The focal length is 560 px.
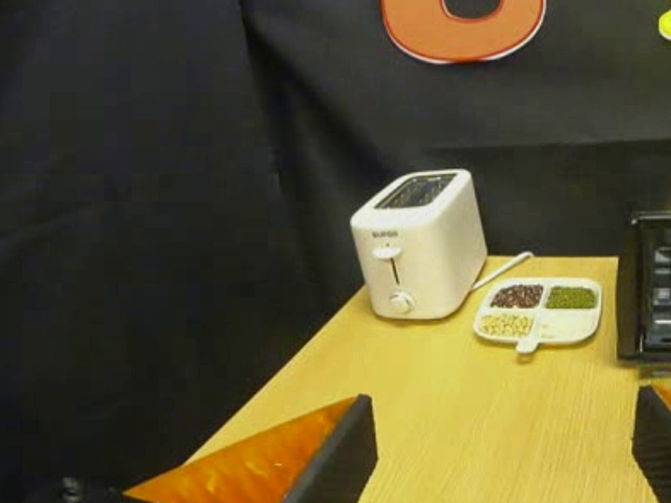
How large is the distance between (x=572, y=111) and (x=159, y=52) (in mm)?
652

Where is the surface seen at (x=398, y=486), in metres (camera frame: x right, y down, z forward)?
(0.039, 0.237, 0.442)

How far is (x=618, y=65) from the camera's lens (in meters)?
0.678

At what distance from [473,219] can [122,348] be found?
0.604 metres

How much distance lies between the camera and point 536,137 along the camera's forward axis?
77.3cm

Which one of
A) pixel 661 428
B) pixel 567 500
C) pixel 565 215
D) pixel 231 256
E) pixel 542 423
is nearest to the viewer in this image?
pixel 661 428

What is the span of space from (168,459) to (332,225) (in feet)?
1.948

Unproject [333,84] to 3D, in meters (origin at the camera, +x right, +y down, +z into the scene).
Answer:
(-0.012, -0.313, 0.877)

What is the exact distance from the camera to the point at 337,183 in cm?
99.4

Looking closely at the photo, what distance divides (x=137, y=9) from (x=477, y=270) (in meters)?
0.678

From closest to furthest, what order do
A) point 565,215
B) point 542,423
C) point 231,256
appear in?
1. point 542,423
2. point 565,215
3. point 231,256

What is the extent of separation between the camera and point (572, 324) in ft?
1.877

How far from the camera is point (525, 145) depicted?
0.786m

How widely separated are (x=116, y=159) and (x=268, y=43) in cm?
34.2

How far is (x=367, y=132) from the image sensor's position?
0.892 m

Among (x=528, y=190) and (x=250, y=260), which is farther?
(x=250, y=260)

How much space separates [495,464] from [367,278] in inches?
12.90

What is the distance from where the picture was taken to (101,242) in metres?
0.787

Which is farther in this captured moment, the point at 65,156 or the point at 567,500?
the point at 65,156

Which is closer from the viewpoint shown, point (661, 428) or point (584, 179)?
point (661, 428)

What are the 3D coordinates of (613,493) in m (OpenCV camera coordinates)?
(0.199, 0.232, 0.358)

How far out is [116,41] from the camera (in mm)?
726

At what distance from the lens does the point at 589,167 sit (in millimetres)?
751
